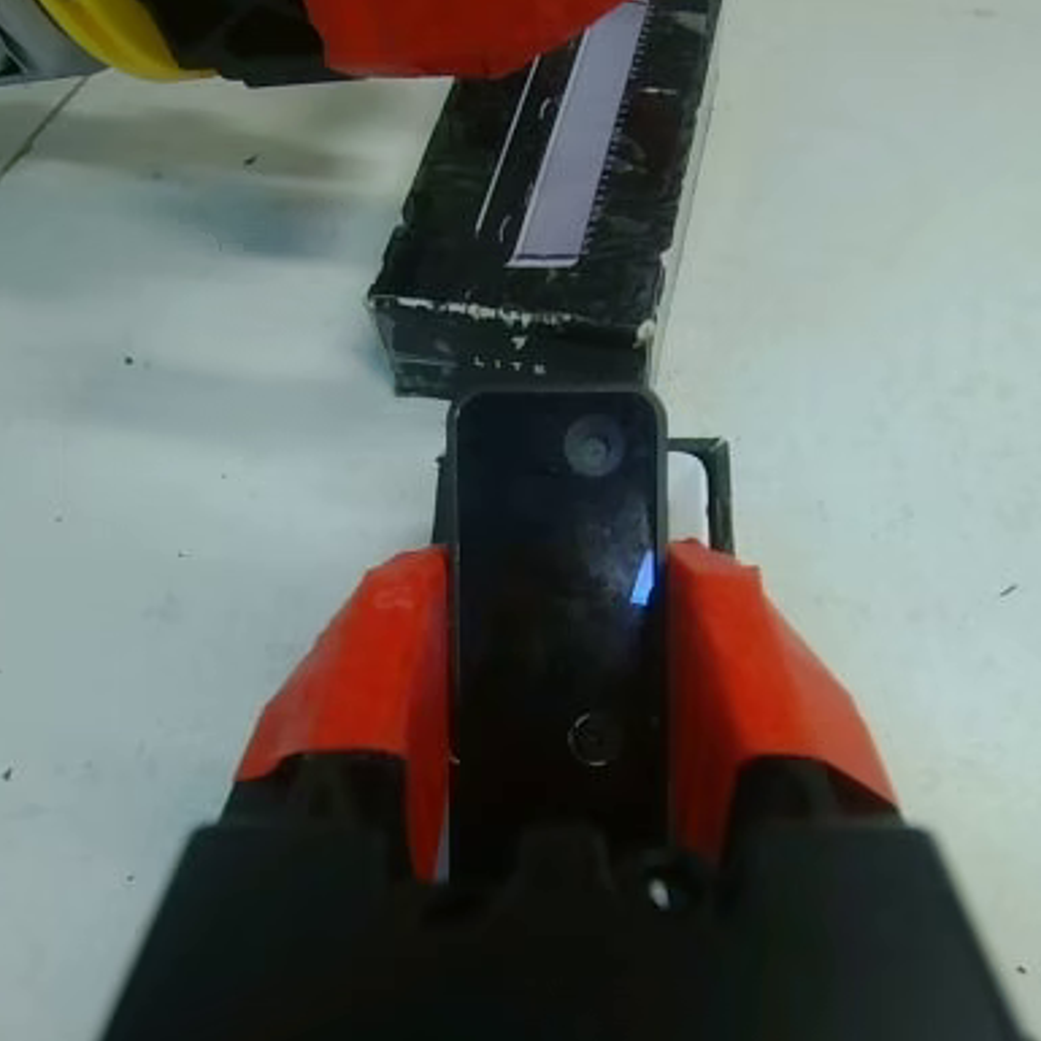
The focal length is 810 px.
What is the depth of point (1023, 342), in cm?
17.2
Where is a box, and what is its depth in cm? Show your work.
Pixel: (528, 269)
Endpoints: (425, 152), (686, 210)
Size in the image = sqrt((686 - 425)**2 + (210 - 152)**2) = 267 px
True size ~ 5.7 cm
Depth = focal length * true size / size in the image = 810 * 5.7 / 267 = 17.3 cm
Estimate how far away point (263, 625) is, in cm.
15.4
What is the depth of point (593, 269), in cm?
15.7
